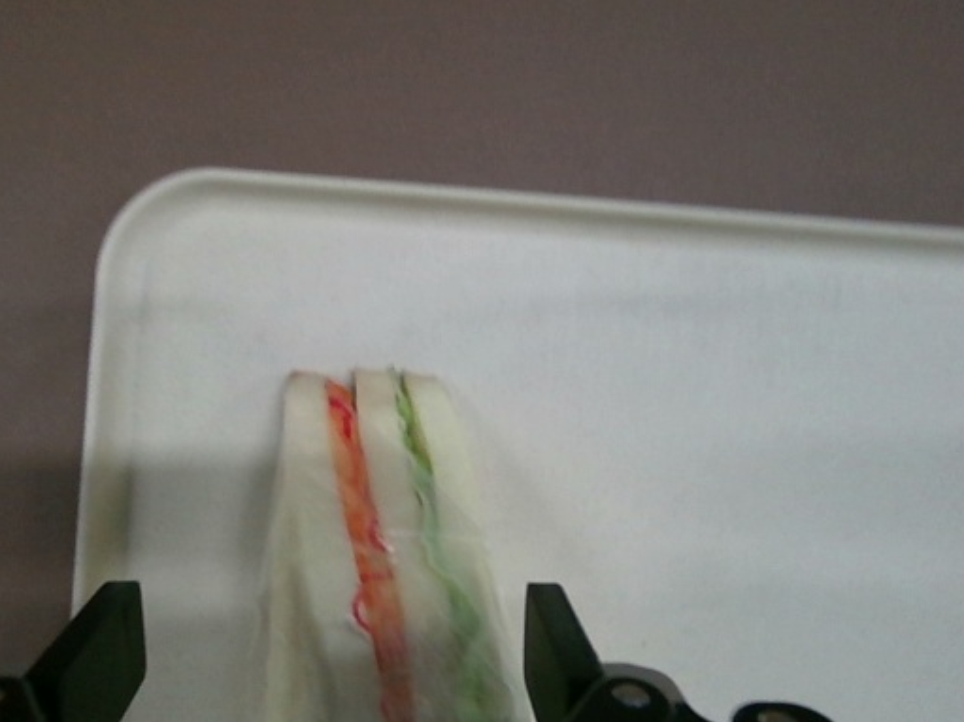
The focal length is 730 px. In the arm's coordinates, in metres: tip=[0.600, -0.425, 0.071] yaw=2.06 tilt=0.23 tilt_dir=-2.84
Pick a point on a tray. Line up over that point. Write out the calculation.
Tray: at (731, 408)
Spot straight below the gripper: (339, 606)
Gap right in the picture ~ 0.124 m
Gap up in the picture ~ 0.044 m
Picture right, in the arm's axes = (cos(yaw), sin(yaw)) = (cos(2.06), sin(2.06)) = (-0.470, 0.883)
Picture up, in the arm's axes = (-sin(yaw), cos(yaw)) = (-0.883, -0.470)
Move = gap right * picture right + gap up * picture up = 0.124 * (-0.470, 0.883) + 0.044 * (-0.883, -0.470) = (-0.097, 0.089) m
Target = tip + move = (0.600, -0.425) + (-0.097, 0.089) = (0.503, -0.336) m
Length of the move = sqrt((-0.097)**2 + 0.089**2) = 0.132 m
Lined up already (within 0.02 m)? 0.132 >= 0.02, so no
